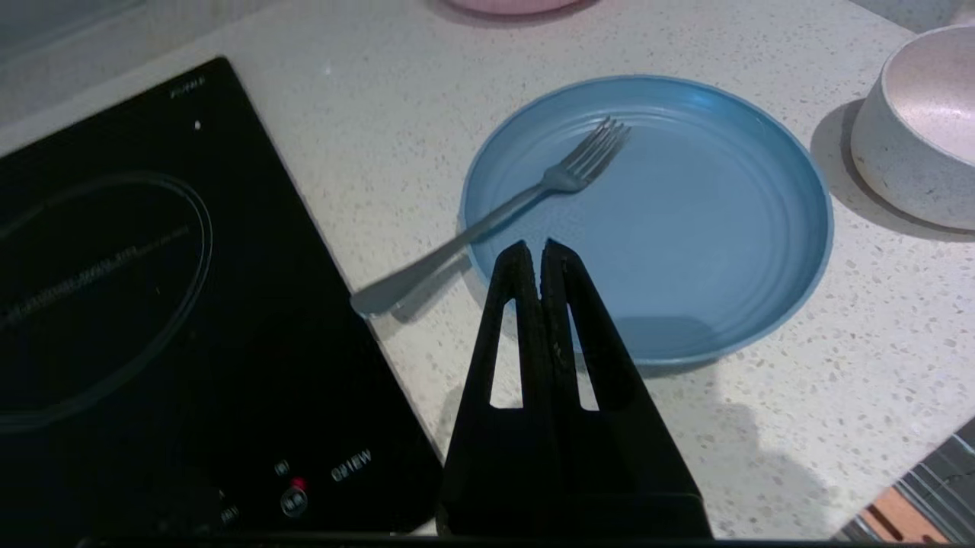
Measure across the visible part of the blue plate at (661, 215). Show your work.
True span ≈ 19.4 cm
Endpoints: (500, 127), (808, 296)
Span in pixels = √((808 - 500)² + (296 - 127)²) = 351 px
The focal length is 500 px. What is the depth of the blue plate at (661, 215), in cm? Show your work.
Distance from the camera = focal length · true span / span in pixels = 500 · 19.4 / 351 = 27.6 cm
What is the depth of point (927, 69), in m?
0.28
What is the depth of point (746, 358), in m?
0.25
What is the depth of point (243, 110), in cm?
37.5
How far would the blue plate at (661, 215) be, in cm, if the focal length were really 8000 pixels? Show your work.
Distance from the camera = focal length · true span / span in pixels = 8000 · 19.4 / 351 = 442.2 cm
